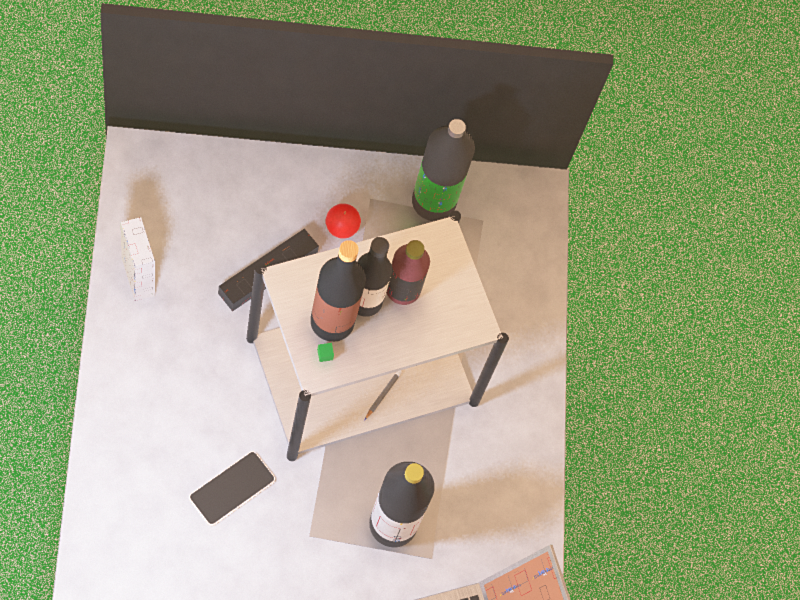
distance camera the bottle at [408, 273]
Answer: ~324 centimetres
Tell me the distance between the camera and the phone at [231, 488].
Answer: ~352 centimetres
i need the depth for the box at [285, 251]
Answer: ~368 centimetres
